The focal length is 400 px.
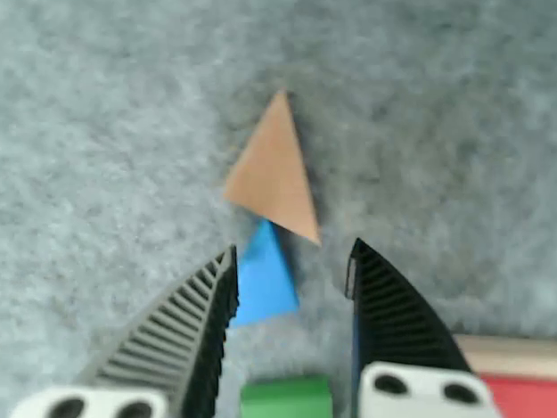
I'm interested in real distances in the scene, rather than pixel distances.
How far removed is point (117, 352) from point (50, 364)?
11.6 centimetres

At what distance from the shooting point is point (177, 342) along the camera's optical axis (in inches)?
3.47

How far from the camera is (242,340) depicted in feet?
0.545

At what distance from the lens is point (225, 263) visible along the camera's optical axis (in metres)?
0.115

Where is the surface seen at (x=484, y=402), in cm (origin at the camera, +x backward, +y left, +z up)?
(-6.6, -3.3, -3.1)

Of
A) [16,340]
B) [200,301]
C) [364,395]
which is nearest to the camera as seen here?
[364,395]

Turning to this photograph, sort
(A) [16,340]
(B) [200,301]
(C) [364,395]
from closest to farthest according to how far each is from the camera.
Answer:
(C) [364,395]
(B) [200,301]
(A) [16,340]

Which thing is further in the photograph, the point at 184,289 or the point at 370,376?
the point at 184,289

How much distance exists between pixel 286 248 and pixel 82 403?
89 mm

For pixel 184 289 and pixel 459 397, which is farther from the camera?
pixel 184 289

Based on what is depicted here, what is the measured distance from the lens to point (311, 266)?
152 millimetres

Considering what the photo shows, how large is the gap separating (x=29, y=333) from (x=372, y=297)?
149mm

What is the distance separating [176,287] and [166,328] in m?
0.013

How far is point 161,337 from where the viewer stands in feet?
0.294

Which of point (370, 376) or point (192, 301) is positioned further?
point (192, 301)

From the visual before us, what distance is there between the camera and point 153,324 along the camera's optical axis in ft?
0.304

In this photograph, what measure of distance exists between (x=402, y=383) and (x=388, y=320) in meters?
0.020

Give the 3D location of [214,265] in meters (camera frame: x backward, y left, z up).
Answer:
(-0.114, 0.018, -0.016)

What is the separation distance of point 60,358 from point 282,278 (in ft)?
0.357

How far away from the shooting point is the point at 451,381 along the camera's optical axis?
68 millimetres

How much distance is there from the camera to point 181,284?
10.5 centimetres

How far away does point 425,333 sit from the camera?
8.3 cm

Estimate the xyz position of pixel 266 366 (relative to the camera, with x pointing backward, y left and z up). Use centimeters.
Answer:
(-17.2, 0.5, -6.6)
